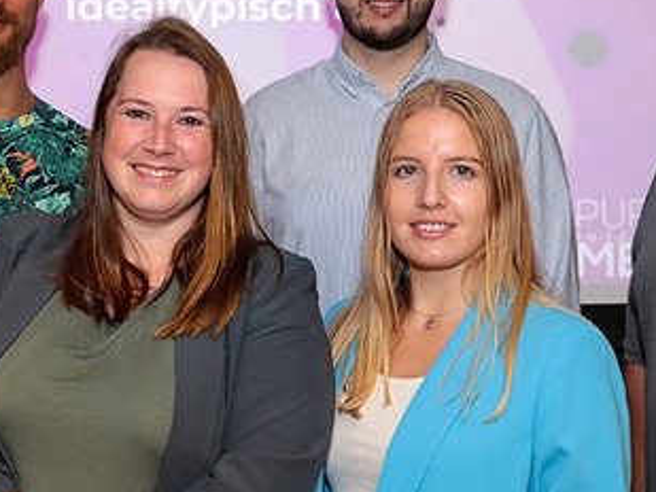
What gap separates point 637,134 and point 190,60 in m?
2.25

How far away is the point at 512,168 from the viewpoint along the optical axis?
2.16 meters

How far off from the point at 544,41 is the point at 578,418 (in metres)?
2.26

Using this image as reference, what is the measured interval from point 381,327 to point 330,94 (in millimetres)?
1116

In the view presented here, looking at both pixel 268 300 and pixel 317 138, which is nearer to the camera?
pixel 268 300

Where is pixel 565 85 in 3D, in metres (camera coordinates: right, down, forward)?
(0.72, -0.49, 4.06)

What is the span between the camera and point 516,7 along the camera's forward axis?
13.2 ft

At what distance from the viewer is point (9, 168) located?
9.72 ft

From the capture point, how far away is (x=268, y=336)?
6.73 feet

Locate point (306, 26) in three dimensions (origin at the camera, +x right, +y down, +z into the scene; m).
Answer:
(-0.07, -0.67, 4.02)

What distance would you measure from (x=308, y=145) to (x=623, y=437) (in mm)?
1322

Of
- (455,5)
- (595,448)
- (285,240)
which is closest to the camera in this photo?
(595,448)

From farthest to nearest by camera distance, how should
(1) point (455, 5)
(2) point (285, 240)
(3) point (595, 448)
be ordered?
(1) point (455, 5) > (2) point (285, 240) > (3) point (595, 448)

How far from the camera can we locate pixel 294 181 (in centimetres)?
313

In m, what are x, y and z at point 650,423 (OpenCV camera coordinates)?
(0.63, 0.35, 2.66)

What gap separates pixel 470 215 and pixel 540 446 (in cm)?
39

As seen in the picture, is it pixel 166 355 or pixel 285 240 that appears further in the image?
pixel 285 240

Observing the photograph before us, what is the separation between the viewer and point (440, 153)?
215 centimetres

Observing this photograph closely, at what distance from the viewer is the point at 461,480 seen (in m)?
2.01

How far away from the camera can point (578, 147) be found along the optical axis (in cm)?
407

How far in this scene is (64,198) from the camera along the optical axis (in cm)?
296

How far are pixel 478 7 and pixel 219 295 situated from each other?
2.22 meters

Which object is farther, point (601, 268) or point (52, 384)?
point (601, 268)
